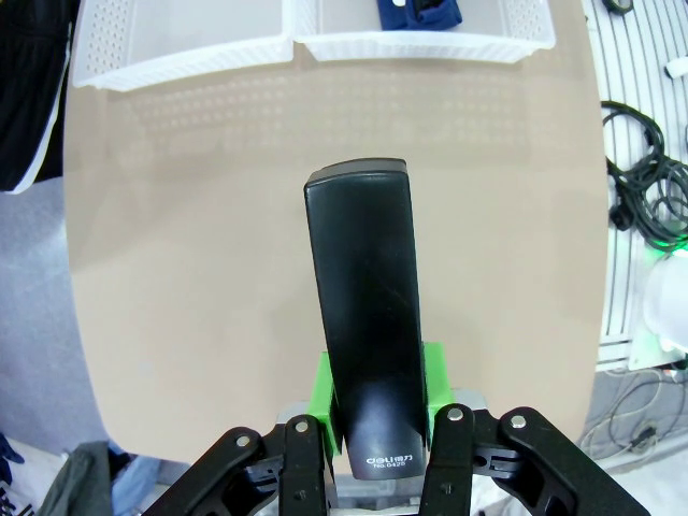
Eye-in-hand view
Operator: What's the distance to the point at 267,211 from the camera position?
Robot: That's 35.8 centimeters.
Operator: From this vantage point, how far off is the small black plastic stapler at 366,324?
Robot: 10.7 centimeters.
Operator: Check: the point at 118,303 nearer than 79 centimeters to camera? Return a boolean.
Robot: True
